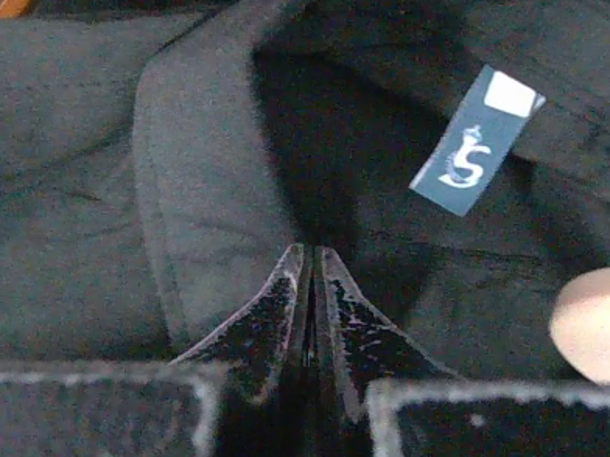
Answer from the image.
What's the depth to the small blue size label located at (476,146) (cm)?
15.2 cm or so.
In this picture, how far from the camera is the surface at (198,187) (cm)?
Roughly 16.2 cm.
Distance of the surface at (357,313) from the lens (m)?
It's roughly 0.117 m from the lens.
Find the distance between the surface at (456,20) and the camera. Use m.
0.145 m from the camera.
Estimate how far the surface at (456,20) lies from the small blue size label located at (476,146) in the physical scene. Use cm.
roughly 3.2 cm
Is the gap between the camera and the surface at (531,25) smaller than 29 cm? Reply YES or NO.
YES.
